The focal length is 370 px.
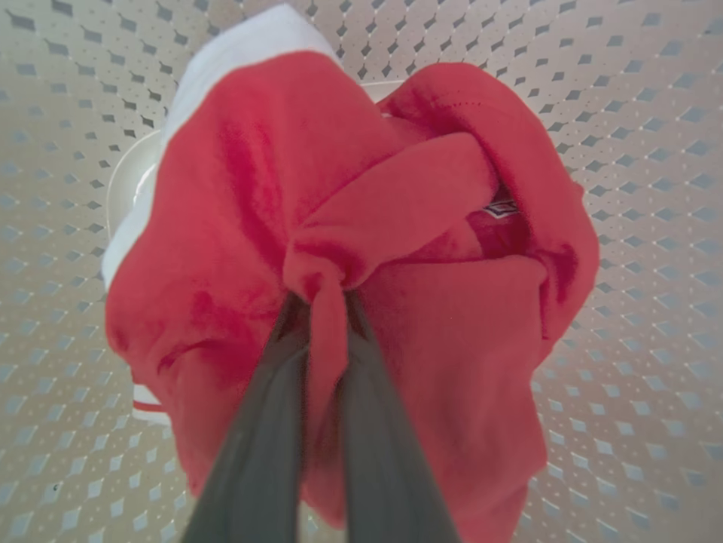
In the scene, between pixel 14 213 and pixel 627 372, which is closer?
pixel 14 213

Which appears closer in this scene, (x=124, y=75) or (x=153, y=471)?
(x=124, y=75)

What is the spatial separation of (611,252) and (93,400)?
0.879 feet

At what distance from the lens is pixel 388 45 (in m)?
0.17

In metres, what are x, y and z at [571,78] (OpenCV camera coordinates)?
(0.103, -0.095, 0.188)

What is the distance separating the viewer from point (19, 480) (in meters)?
0.12

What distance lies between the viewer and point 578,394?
218mm

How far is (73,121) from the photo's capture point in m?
0.14

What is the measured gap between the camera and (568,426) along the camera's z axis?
0.21 metres

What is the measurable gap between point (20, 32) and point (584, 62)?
0.22m

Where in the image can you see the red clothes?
(378, 225)

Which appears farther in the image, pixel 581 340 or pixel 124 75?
pixel 581 340

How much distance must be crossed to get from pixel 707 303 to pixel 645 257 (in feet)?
0.11

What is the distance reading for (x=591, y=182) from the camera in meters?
0.21

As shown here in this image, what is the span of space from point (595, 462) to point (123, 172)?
26.7cm

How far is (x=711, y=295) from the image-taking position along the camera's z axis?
166mm

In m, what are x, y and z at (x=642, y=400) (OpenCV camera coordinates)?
(0.136, 0.063, 0.191)

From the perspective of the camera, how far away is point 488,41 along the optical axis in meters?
0.17
